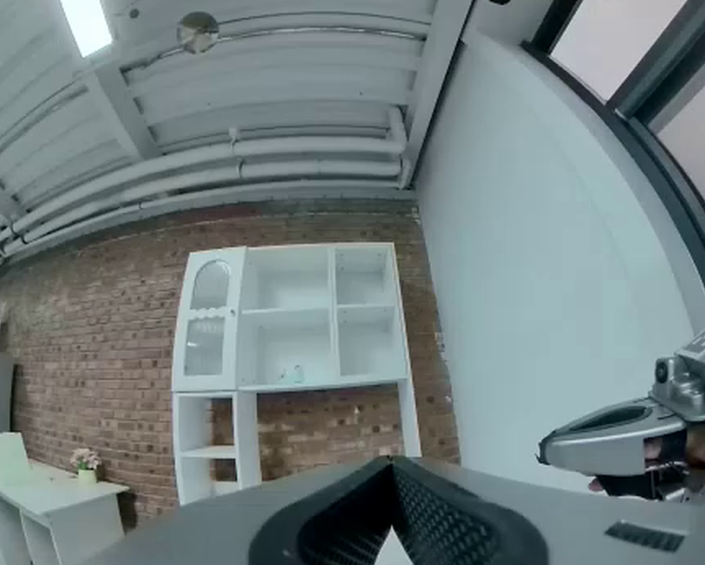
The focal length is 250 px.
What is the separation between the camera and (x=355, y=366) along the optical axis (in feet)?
3.776

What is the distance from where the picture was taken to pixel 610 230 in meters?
0.396

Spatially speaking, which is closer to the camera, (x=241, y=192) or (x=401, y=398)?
(x=401, y=398)

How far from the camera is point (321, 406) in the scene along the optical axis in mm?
1133

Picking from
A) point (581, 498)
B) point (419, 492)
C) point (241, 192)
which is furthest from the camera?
point (241, 192)

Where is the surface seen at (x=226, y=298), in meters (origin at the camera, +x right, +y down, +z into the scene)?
(-0.547, 0.057, 1.045)

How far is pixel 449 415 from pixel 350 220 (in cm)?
134.1

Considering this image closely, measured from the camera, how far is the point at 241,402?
893 mm

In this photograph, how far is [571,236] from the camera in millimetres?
519

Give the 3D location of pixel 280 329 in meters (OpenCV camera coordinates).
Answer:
(-0.369, 0.232, 1.237)

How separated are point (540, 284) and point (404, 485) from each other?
31.15 inches

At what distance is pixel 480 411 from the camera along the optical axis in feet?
2.955

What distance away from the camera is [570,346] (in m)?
0.498

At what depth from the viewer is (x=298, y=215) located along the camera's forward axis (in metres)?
1.669

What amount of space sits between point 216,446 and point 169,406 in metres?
0.370

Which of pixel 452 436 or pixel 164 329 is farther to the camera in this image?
pixel 164 329

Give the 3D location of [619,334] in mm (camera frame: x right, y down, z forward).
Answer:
(595, 88, 357)

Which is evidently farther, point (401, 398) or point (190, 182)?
point (190, 182)

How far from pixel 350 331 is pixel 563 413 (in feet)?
3.185

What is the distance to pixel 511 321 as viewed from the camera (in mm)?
761

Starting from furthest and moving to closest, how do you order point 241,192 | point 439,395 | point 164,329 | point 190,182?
point 241,192
point 190,182
point 164,329
point 439,395

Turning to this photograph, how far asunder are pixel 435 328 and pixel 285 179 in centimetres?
133.1

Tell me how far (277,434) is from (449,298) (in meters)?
1.139
